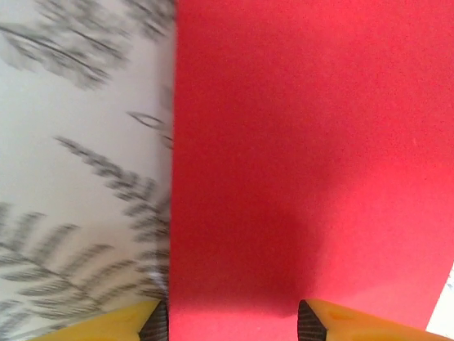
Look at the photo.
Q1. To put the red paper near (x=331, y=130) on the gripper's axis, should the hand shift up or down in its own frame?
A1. up

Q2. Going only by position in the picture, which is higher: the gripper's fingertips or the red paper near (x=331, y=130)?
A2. the red paper near (x=331, y=130)

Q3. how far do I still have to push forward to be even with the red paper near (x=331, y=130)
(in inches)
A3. 0.6

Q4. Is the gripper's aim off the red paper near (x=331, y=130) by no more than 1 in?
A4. no

